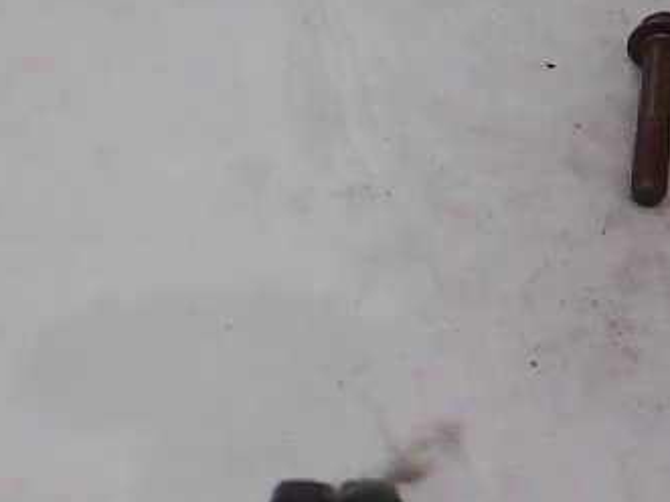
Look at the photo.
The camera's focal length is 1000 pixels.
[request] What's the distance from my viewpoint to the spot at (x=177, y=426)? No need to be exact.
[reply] 9 in.
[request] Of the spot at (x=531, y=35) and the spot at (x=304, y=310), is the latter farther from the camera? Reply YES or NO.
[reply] NO.
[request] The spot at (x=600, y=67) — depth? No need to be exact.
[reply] 13 in.
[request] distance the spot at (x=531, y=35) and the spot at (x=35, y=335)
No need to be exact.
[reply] 8 in.
